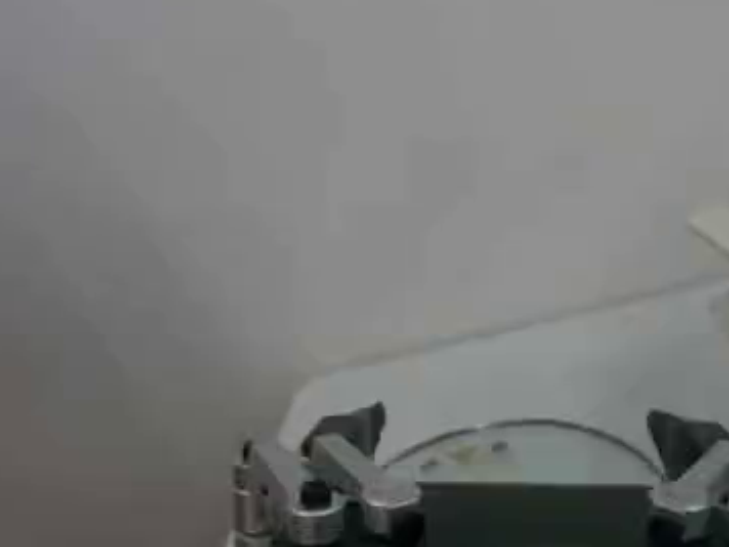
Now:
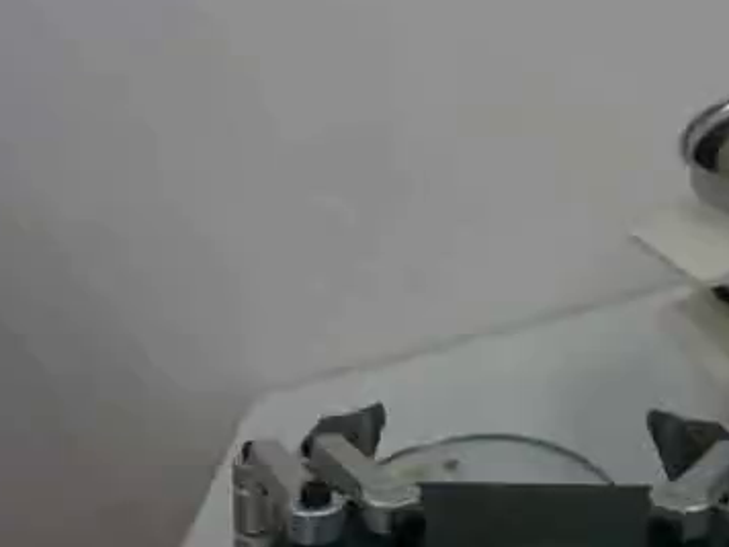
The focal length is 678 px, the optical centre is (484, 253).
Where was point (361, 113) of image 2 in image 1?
[416, 103]
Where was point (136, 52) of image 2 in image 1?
[203, 43]
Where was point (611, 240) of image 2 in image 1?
[660, 231]
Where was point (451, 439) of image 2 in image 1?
[494, 424]
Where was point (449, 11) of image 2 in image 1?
[504, 2]
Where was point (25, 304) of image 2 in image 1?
[96, 283]
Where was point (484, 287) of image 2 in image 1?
[533, 276]
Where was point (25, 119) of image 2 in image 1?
[99, 107]
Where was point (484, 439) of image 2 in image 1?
[531, 423]
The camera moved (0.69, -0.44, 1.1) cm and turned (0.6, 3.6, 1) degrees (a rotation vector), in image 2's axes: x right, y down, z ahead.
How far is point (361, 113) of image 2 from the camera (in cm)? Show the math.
In image 1: (416, 103)
Lens distortion: small
Without the rotation = (416, 103) rotated by (-0.6, -3.6, -1) degrees = (370, 111)
Disparity in x = 370 − 361 = 9 px, too small to triangulate
Depth ≈ 62.8 cm
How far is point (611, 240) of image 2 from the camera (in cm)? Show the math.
In image 1: (660, 231)
Lens distortion: small
Without the rotation = (660, 231) rotated by (-0.6, -3.6, -1) degrees = (615, 236)
Disparity in x = 615 − 611 = 4 px, too small to triangulate
Depth ≈ 67.9 cm
